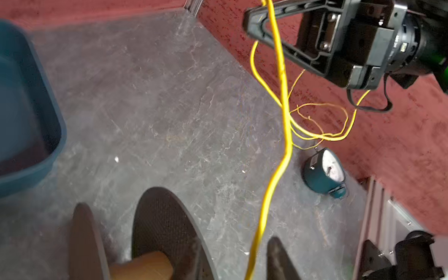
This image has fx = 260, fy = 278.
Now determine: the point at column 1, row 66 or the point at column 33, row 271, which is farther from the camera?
point at column 1, row 66
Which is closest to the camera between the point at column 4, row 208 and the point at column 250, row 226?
point at column 4, row 208
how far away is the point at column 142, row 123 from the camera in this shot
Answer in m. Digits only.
0.465
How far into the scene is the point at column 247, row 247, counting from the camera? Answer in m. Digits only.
0.438
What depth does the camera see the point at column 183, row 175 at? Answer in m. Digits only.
0.452
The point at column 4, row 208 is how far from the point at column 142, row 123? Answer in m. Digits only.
0.208
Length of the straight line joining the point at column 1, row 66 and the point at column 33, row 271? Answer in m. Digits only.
0.284
